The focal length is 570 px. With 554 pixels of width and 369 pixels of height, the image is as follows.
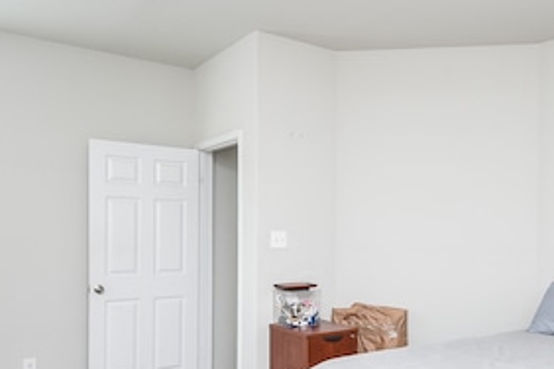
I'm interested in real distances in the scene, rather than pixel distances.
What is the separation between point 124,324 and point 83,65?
1.89m

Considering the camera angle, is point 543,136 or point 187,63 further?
point 187,63

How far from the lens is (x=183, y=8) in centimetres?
372

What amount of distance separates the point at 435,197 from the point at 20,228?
2846mm

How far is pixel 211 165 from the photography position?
482 centimetres

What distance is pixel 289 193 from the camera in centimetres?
399

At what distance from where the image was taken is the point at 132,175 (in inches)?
177

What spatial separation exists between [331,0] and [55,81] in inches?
84.1

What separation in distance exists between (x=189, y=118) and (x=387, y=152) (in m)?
1.70

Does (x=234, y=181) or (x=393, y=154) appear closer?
(x=393, y=154)

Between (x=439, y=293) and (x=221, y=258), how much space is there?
1853 mm

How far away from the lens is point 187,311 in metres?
4.59

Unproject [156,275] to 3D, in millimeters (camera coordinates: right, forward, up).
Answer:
(-868, 4510, -705)

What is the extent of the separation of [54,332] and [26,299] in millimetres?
293

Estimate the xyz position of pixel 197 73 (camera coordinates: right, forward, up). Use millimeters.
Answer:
(-584, 4919, 859)

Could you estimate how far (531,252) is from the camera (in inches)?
143

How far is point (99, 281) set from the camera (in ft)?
14.2

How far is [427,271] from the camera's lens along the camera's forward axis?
12.9 ft

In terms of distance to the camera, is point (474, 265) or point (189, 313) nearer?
point (474, 265)

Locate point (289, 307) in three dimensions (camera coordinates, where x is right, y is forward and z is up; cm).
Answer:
(10, 373, -81)

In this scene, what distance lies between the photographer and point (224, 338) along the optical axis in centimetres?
483
